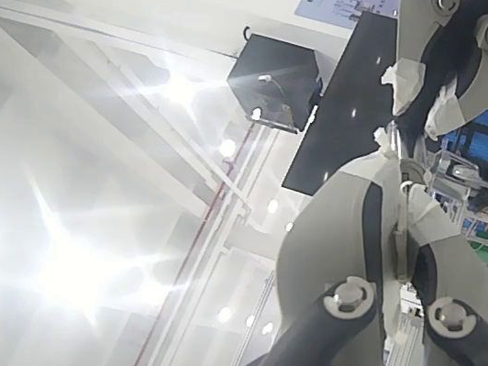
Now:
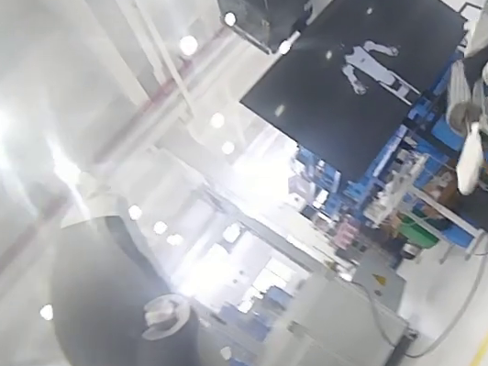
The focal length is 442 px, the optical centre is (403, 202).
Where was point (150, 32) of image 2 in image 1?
[193, 148]
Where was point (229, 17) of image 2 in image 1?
[255, 113]
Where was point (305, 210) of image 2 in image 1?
hidden
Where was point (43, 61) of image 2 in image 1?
[110, 204]
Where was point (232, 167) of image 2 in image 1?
hidden
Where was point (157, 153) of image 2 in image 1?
[227, 254]
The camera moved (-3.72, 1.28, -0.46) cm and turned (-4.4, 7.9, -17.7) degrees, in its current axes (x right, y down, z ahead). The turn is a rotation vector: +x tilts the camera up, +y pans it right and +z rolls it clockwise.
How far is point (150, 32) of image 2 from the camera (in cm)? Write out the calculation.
In image 1: (193, 148)
Lens distortion: too large to triangulate
Depth by eye ≈ 490.2 cm
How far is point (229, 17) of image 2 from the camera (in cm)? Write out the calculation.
In image 1: (255, 113)
Lens distortion: small
Corrected for the turn = (255, 113) rotated by (4.4, -7.9, 17.7) degrees = (223, 17)
Shift in x = 223 - 229 = -6 px, too small to triangulate
Depth by eye ≈ 409.3 cm
